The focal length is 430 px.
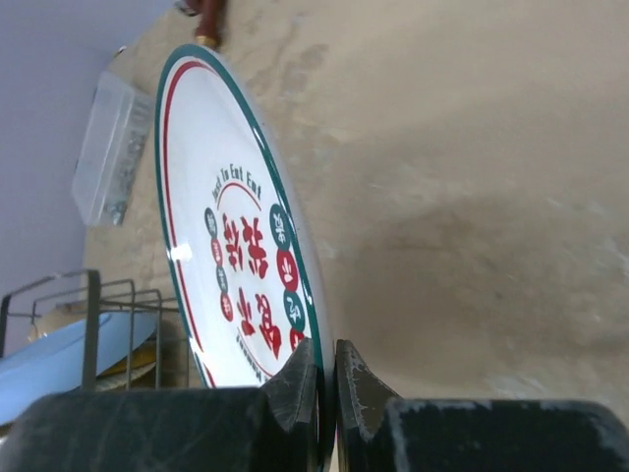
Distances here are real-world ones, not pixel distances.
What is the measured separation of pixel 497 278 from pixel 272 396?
170 millimetres

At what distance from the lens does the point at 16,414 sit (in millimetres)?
343

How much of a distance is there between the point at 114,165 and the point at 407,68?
466 mm

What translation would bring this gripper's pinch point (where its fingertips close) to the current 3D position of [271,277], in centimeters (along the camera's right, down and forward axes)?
(-2.3, -2.0, 3.4)

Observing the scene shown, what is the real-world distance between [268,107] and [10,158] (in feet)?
1.852

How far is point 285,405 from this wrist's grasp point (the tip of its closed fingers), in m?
0.066

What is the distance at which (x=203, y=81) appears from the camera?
17.6 cm

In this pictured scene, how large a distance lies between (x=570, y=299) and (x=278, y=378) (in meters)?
0.159

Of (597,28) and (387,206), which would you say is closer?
(597,28)

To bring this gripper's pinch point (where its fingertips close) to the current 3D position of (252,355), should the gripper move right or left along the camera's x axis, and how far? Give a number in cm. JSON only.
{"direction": "left", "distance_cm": 3.6}

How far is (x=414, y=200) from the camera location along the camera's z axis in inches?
10.41

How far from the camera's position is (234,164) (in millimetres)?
184

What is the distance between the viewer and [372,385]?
0.298 feet

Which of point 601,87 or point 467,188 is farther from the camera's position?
point 467,188

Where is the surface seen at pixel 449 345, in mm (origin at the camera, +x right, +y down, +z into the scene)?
(76, 61, 234)

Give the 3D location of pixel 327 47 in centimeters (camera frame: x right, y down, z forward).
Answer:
(1.1, -15.1, 34.4)

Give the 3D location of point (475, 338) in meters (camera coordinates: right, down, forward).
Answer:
(0.086, 0.055, 0.224)

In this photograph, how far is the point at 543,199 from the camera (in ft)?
0.679

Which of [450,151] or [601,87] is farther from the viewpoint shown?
[450,151]

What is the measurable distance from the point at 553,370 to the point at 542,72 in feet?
0.491

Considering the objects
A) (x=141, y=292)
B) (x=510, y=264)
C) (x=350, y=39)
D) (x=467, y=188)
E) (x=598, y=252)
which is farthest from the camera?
(x=141, y=292)

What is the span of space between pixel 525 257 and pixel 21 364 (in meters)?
0.411

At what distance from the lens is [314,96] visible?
34.9 cm

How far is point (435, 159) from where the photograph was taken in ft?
0.841

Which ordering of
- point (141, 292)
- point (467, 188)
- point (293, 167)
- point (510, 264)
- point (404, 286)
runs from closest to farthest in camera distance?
point (510, 264), point (467, 188), point (404, 286), point (293, 167), point (141, 292)

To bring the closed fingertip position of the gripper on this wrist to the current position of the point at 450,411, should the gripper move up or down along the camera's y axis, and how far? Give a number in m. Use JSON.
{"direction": "up", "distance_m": 0.024}

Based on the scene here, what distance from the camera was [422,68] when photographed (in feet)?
0.891
